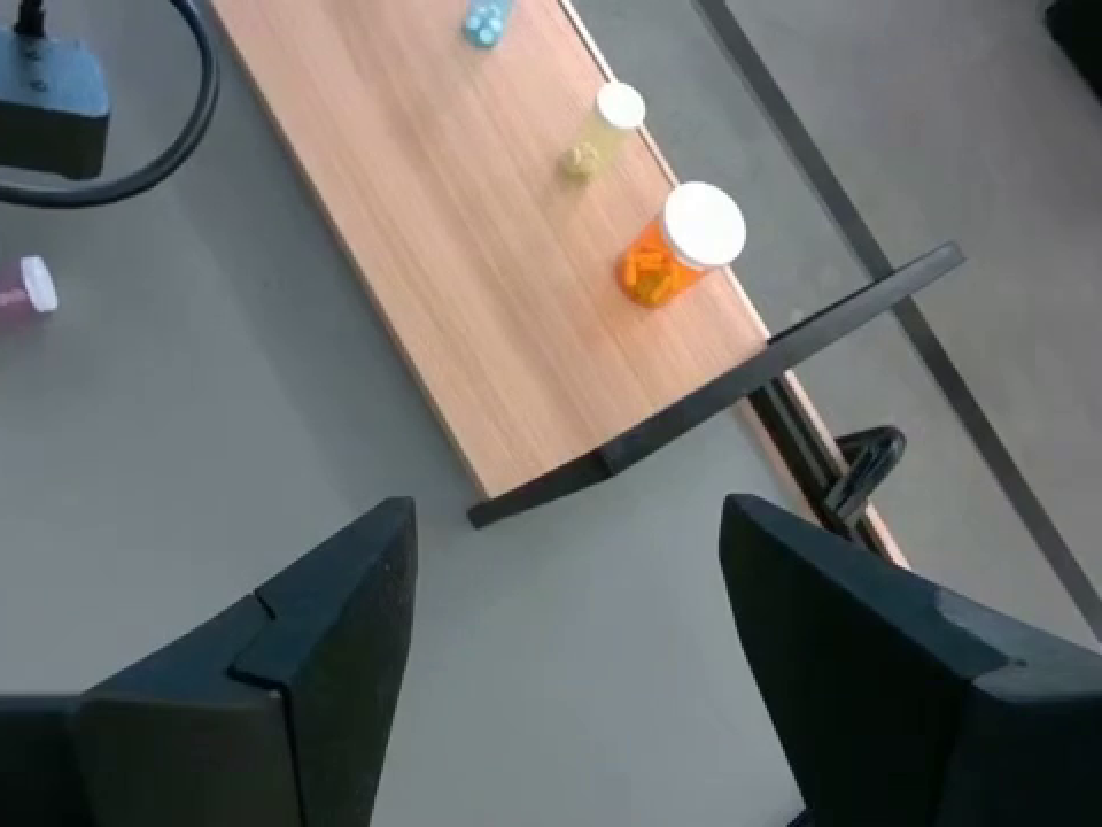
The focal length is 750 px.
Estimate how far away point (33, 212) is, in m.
0.380
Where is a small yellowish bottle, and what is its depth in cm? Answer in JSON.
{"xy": [616, 118], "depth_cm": 37.4}
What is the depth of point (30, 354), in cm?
36.4
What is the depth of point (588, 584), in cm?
41.8
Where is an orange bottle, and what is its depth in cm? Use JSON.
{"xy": [687, 244], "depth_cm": 36.1}
